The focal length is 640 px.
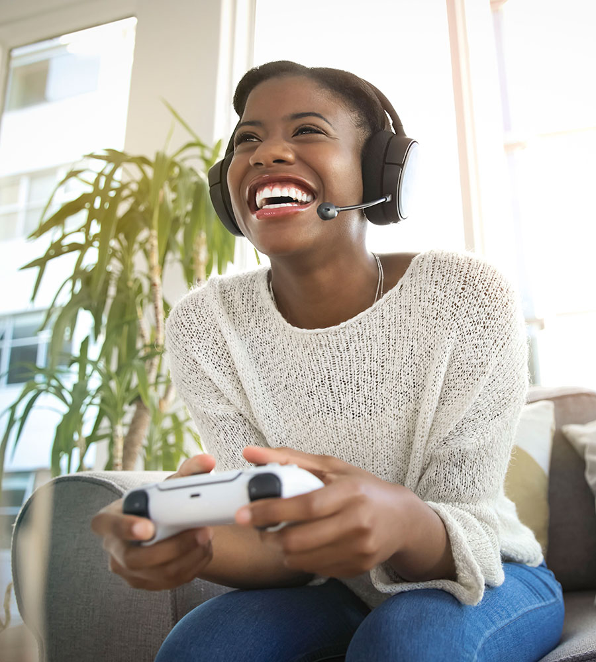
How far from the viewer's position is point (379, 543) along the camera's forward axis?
50 centimetres

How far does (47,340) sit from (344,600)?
6.44ft

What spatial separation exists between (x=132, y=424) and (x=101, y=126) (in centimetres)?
141

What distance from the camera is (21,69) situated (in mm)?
2680

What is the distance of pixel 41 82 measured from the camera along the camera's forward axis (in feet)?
8.71

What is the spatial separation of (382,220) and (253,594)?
541 mm

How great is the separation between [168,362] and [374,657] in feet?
1.88

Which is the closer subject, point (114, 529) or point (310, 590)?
point (114, 529)

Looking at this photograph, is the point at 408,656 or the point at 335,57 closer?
the point at 408,656

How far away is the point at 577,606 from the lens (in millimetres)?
1083

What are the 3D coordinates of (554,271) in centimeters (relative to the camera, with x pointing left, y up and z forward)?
(-90, 21, 227)

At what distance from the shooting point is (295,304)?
1.00 meters

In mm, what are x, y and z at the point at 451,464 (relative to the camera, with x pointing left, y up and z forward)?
(-197, -171, 825)

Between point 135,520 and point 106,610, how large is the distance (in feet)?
1.65

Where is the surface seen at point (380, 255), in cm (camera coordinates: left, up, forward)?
(-14, 12, 106)

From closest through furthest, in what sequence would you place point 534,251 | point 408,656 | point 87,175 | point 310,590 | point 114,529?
point 114,529 → point 408,656 → point 310,590 → point 534,251 → point 87,175

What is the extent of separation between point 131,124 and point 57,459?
1.44 meters

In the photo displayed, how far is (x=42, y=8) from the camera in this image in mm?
2711

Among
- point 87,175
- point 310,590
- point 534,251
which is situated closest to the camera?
point 310,590

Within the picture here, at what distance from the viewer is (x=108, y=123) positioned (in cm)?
265

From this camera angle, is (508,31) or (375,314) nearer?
(375,314)

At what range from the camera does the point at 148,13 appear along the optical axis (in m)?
2.65

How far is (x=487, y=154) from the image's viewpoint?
2303 mm
